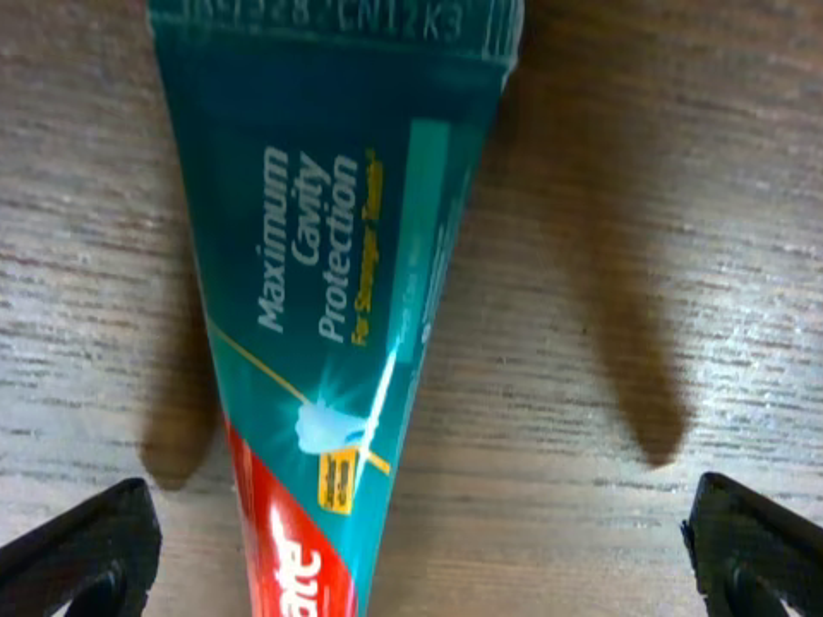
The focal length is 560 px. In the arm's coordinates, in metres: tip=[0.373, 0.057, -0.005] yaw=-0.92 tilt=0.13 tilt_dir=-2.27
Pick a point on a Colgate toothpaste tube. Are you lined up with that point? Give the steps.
Colgate toothpaste tube: pixel (333, 93)
Where the gripper would land: (423, 480)
Error right in the image ≈ -0.009 m
Error up in the image ≈ 0.069 m
Image right, in the arm's axes = (cos(yaw), sin(yaw)) = (cos(-0.92), sin(-0.92)) = (0.606, -0.796)
Image up, in the arm's axes = (-sin(yaw), cos(yaw)) = (0.796, 0.606)
Move = error right × image right + error up × image up = -0.009 × (0.606, -0.796) + 0.069 × (0.796, 0.606) = (0.049, 0.049) m
Target = tip + move = (0.373, 0.057) + (0.049, 0.049) = (0.422, 0.106) m
Distance to move = √(0.049² + 0.049²) = 0.069 m
Lined up (within 0.02 m)? 0.069 ≥ 0.02, so no
